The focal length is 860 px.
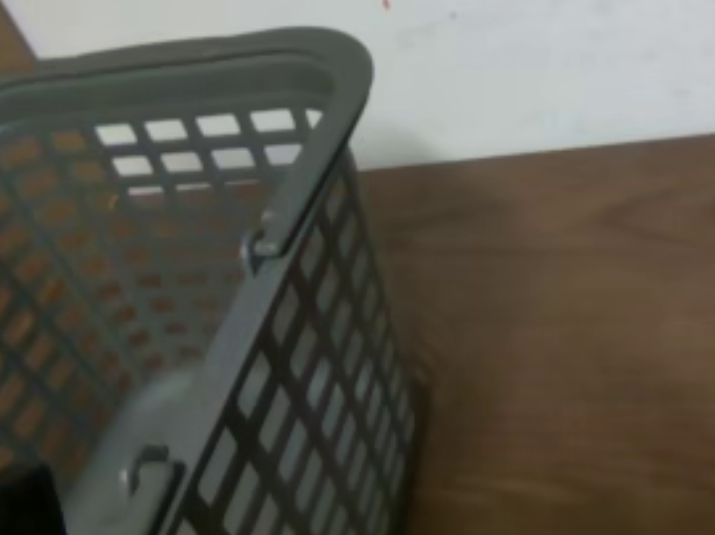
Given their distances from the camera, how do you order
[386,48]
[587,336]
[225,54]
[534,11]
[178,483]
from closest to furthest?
[178,483] < [225,54] < [587,336] < [534,11] < [386,48]

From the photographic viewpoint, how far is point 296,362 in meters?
0.369

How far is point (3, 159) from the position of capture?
21.35 inches

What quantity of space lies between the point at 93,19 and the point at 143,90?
34.6 cm

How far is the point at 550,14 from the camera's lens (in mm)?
672

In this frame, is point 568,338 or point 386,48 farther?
point 386,48

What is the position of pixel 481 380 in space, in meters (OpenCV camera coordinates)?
(0.089, 0.079, 0.606)

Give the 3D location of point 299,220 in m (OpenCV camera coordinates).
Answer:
(-0.021, -0.019, 0.337)

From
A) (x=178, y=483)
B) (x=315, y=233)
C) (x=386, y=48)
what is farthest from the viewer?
(x=386, y=48)

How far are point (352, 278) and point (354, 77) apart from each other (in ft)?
0.322

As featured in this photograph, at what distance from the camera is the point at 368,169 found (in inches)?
32.93

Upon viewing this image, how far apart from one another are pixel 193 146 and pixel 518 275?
28.2 centimetres

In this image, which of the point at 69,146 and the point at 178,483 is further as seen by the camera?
the point at 69,146

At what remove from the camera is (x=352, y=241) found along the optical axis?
428 mm

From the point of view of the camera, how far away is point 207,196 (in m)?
0.536

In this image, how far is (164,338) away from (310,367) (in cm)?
28.7

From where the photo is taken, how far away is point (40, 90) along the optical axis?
0.511m

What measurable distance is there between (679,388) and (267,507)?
0.311 m

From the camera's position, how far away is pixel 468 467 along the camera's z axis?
55.9cm

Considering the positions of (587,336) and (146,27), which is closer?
(587,336)

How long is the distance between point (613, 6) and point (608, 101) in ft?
0.298

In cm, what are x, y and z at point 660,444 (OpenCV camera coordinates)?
(18.9, 11.0, 52.2)

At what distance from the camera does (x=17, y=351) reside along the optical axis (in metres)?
0.571
